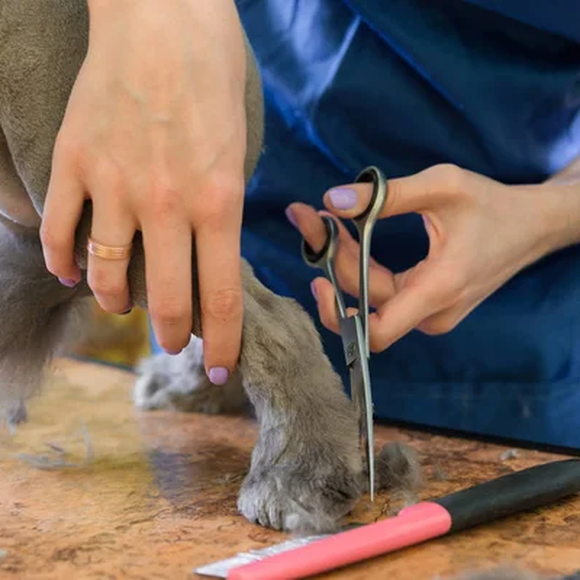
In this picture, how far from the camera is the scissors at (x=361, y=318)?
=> 30 inches
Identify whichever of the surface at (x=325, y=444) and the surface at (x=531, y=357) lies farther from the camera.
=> the surface at (x=531, y=357)
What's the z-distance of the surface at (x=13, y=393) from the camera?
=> 33 inches
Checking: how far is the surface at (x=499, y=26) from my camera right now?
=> 34 inches
